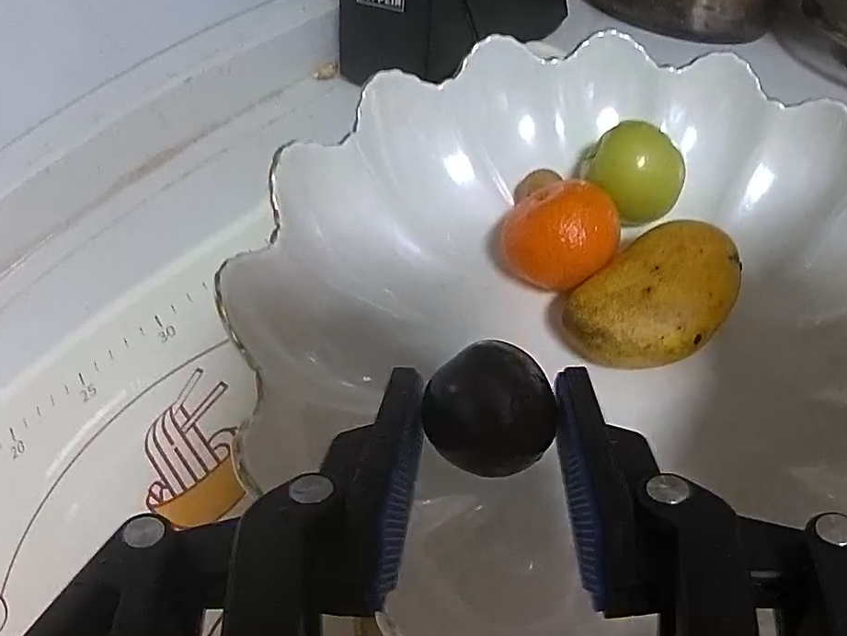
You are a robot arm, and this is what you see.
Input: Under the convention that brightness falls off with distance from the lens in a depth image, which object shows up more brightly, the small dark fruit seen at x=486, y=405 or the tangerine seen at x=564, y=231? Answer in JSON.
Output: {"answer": "the small dark fruit"}
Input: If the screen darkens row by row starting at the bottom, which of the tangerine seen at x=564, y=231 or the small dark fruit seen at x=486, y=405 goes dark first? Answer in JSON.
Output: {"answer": "the small dark fruit"}
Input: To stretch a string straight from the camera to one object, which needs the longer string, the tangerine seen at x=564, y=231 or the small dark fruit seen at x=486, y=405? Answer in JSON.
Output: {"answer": "the tangerine"}
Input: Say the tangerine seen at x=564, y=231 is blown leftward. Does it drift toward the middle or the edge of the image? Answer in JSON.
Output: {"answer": "the middle"}
